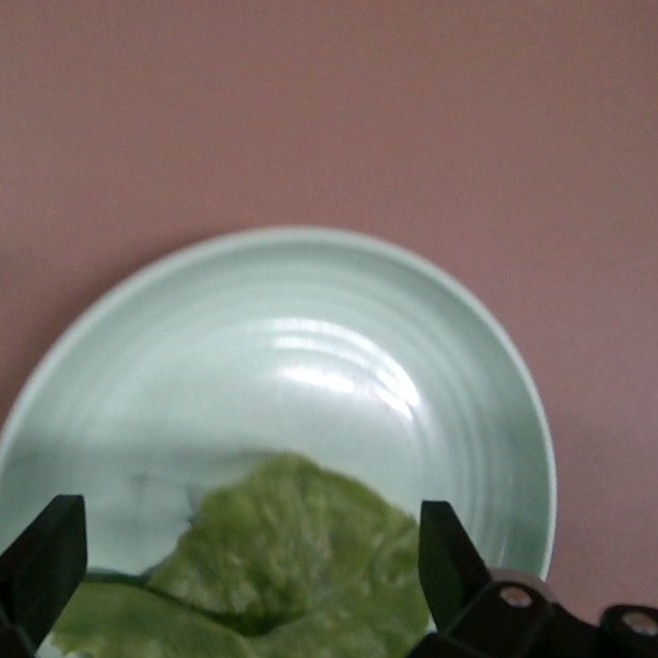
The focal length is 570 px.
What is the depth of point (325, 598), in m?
0.183
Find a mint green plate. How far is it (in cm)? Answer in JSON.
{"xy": [325, 345], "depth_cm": 19.8}
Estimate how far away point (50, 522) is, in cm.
13.5
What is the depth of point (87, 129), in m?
0.177
